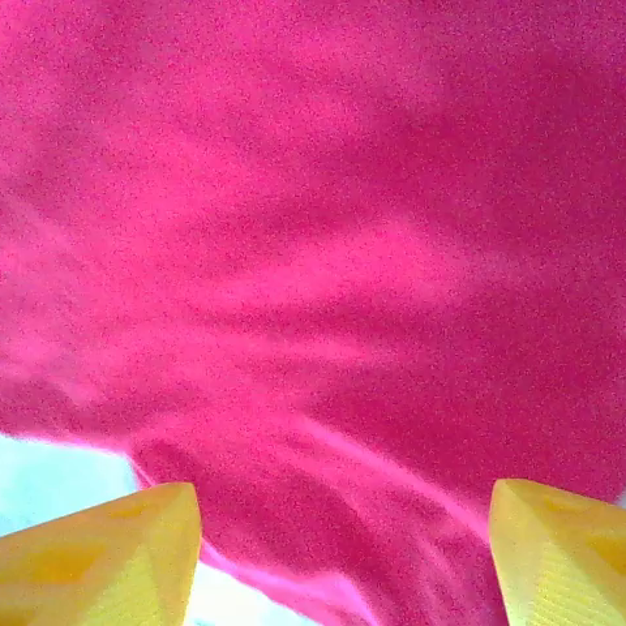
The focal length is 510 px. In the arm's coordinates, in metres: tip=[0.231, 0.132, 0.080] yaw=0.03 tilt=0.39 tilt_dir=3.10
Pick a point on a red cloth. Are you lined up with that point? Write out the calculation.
Red cloth: pixel (354, 264)
Where the gripper would land: (429, 341)
Gap right in the image ≈ -0.023 m
Gap up in the image ≈ 0.022 m
Image right, in the arm's axes = (cos(yaw), sin(yaw)) = (cos(0.03), sin(0.03)) = (1.000, 0.030)
Image up, in the arm's axes = (-sin(yaw), cos(yaw)) = (-0.030, 1.000)
Move = gap right × image right + gap up × image up = -0.023 × (1.000, 0.030) + 0.022 × (-0.030, 1.000) = (-0.024, 0.021) m
Target = tip + move = (0.231, 0.132) + (-0.024, 0.021) = (0.207, 0.153) m
Distance to move = √((-0.024)² + 0.021²) = 0.032 m
Lined up (within 0.02 m)? 0.032 ≥ 0.02, so no
